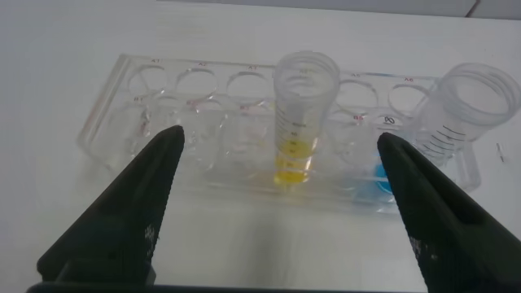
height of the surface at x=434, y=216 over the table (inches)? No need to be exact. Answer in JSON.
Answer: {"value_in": 5}
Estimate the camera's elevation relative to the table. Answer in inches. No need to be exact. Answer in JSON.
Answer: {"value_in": 8}
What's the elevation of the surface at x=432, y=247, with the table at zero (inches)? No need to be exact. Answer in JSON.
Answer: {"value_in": 5}
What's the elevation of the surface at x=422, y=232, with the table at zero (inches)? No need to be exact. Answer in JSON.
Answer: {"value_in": 5}
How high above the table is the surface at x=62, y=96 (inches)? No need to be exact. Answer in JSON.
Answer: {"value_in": 0}
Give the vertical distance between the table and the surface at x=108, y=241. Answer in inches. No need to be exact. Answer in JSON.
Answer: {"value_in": 6}
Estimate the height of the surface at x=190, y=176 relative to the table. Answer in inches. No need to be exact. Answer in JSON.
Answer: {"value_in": 0}
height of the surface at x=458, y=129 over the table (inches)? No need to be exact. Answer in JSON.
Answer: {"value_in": 4}
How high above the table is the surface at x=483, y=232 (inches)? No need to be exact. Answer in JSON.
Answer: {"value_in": 5}
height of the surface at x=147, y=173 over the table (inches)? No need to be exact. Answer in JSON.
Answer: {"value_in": 5}
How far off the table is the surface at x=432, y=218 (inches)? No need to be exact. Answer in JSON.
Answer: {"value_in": 5}
